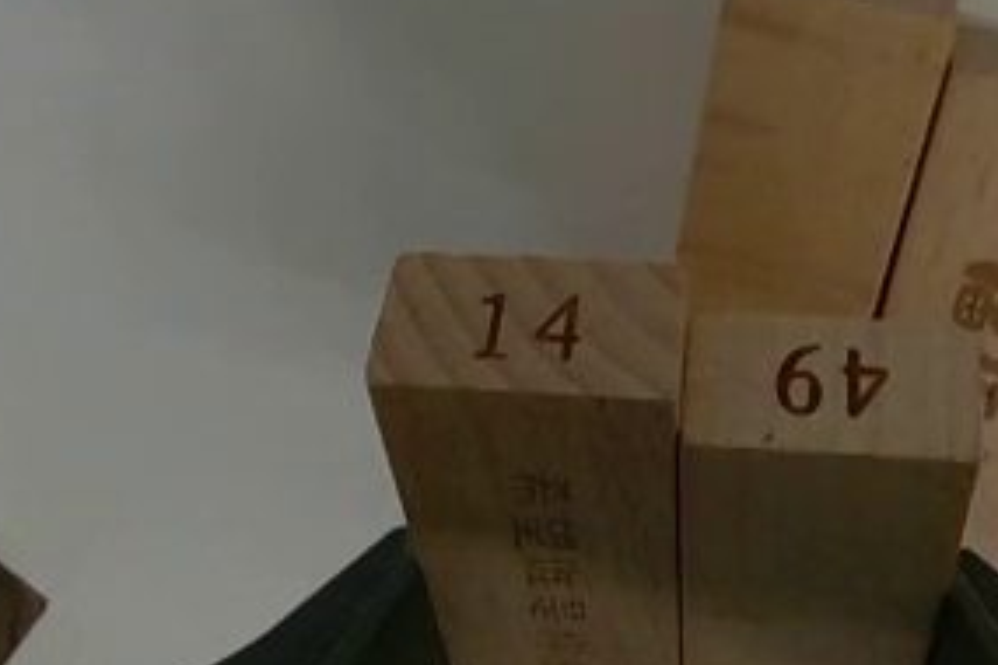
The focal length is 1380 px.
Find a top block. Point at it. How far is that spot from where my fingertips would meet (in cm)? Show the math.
Where the fingertips would meet: at (675, 567), depth ~ 14.9 cm
Top block: at (835, 43), depth ~ 14.5 cm
Forward = object depth - fingertip depth = 14.5 - 14.9 = -0.4 cm
Right of the fingertips ~ 1.7 cm
Down from the fingertips ~ -5.5 cm
Total distance = sqrt(forward**2 + right**2 + down**2) = sqrt((-0.4)**2 + 1.7**2 + (-5.5)**2) = 5.8 cm
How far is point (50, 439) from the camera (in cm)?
21.3
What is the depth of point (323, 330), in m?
0.194
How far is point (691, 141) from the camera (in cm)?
17.0
